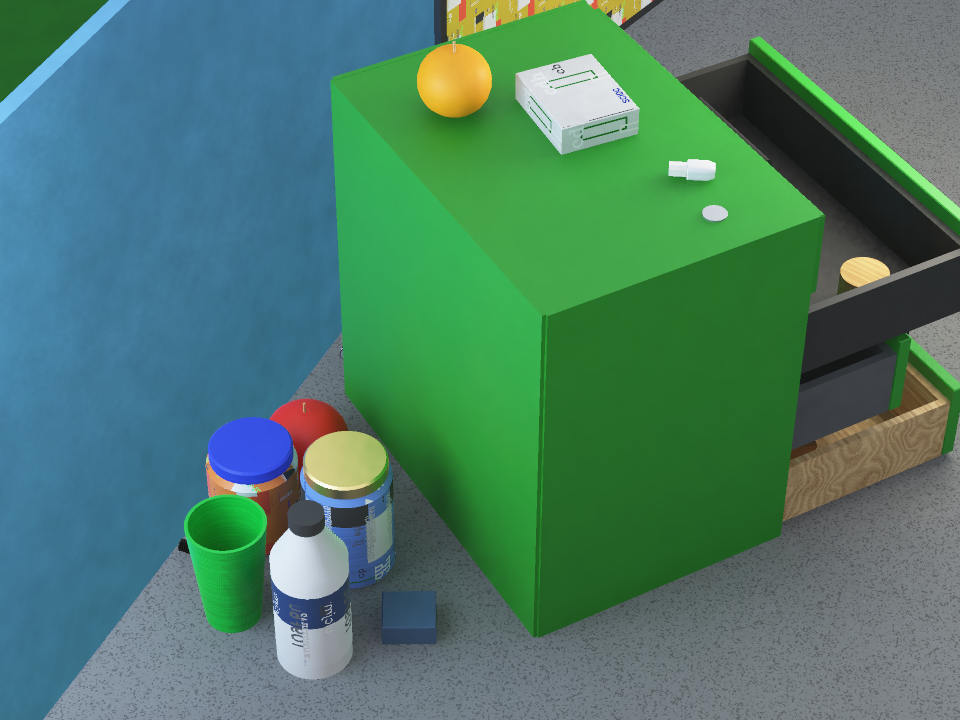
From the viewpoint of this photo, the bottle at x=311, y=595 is 1.9 m away.
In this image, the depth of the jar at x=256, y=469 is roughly 2.0 m.
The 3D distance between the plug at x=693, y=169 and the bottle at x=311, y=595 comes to 0.5 m.
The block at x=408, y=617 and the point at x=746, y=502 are 0.3 m apart.
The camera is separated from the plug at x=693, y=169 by 1.9 m.
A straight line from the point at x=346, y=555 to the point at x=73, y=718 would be 0.3 m long.
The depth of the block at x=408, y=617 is 2.0 m.
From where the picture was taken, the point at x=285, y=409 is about 2.2 m away.
